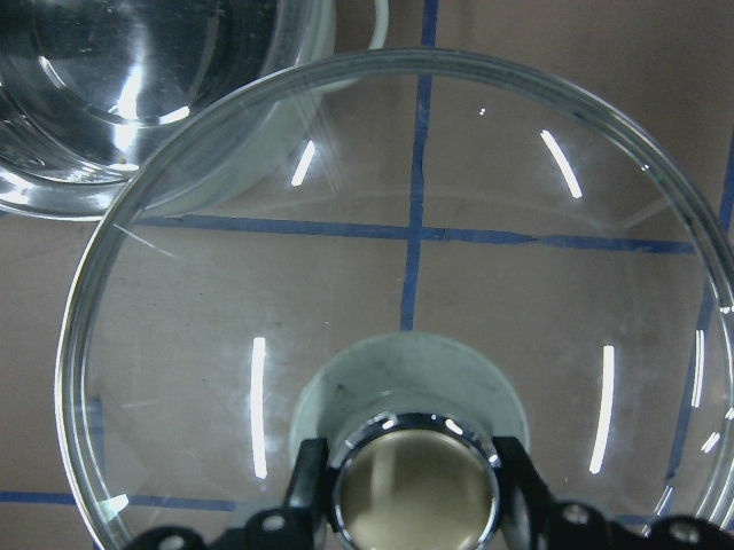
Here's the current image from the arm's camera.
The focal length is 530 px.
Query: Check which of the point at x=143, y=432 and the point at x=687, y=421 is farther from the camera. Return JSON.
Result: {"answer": "point at x=687, y=421"}
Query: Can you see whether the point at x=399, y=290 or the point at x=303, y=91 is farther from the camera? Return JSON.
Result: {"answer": "point at x=399, y=290"}
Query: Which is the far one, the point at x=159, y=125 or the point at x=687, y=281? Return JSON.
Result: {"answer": "point at x=687, y=281"}
